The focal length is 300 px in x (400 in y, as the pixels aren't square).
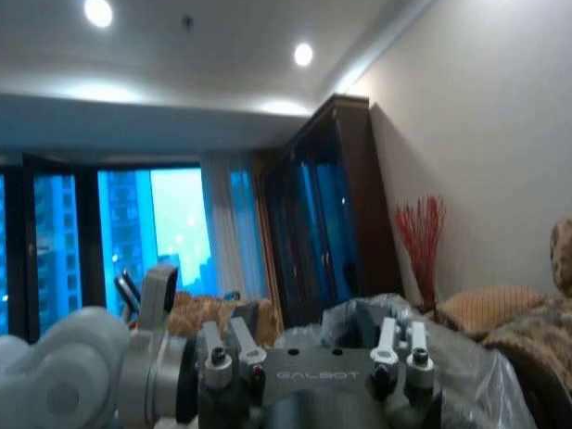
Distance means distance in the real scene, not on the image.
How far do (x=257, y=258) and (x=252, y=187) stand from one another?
71.6 centimetres

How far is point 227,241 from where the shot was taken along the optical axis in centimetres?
377.1

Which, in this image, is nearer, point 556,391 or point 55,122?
point 556,391

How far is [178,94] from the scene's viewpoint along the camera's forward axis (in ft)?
8.998

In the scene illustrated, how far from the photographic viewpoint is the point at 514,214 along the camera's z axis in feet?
6.104

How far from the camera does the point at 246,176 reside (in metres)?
4.047

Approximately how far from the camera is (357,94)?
3016mm

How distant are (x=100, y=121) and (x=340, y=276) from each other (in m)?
2.377

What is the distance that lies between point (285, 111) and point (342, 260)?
139.3 cm

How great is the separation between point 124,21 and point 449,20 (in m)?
2.338

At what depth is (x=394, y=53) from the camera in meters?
2.590

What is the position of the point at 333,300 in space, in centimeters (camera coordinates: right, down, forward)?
(44.2, 60.2, 279.8)

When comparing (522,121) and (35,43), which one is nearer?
(522,121)

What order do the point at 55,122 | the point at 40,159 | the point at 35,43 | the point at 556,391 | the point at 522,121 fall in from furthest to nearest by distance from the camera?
the point at 40,159 → the point at 55,122 → the point at 35,43 → the point at 522,121 → the point at 556,391

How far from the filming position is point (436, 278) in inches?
92.59

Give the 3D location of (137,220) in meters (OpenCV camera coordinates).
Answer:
(-1.687, 0.055, 3.456)

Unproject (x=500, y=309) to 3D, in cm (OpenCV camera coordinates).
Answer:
(113.7, 37.7, 155.8)

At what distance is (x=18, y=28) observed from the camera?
2042 mm

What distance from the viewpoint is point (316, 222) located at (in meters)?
2.998

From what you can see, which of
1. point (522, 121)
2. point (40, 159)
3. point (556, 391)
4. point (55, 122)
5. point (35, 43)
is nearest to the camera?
point (556, 391)

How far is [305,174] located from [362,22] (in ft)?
3.894

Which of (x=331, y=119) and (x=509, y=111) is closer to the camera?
(x=509, y=111)

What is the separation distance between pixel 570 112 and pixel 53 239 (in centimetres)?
412.8
